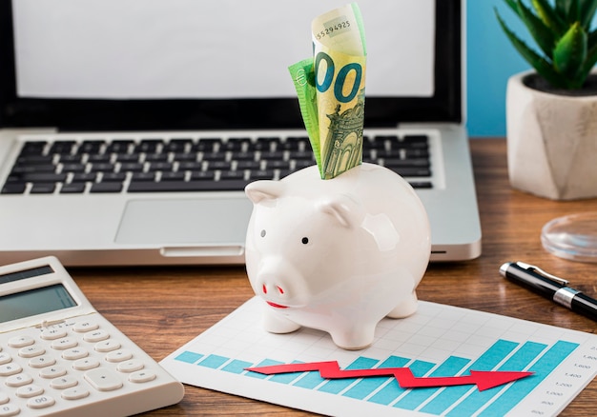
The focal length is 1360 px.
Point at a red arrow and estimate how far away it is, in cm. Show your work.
Location: (400, 375)
Edge pixels: (248, 369), (528, 375)
Apparent span = √((528 - 248)² + (375 - 369)²) = 280 px
Physical span ≈ 13.3 cm
Distance = focal length · physical span / apparent span = 1360 · 13.3 / 280 = 64.6 cm
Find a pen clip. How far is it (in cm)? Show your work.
Location: (543, 272)
Edge pixels: (516, 262), (567, 284)
Apparent span = √((567 - 516)² + (284 - 262)²) = 56 px
Physical span ≈ 3.1 cm
Distance = focal length · physical span / apparent span = 1360 · 3.1 / 56 = 75.3 cm
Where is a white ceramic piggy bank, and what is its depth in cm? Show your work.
Location: (337, 251)
Edge pixels: (247, 265), (428, 238)
Apparent span = √((428 - 247)² + (265 - 238)²) = 183 px
Physical span ≈ 8.9 cm
Distance = focal length · physical span / apparent span = 1360 · 8.9 / 183 = 66.1 cm
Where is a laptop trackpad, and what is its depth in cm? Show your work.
Location: (185, 222)
Edge pixels: (120, 224), (248, 219)
Apparent span = √((248 - 120)² + (224 - 219)²) = 128 px
Physical span ≈ 7.7 cm
Distance = focal length · physical span / apparent span = 1360 · 7.7 / 128 = 81.8 cm
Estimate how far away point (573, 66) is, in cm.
86.4
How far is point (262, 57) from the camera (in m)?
0.941
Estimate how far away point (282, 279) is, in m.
0.648
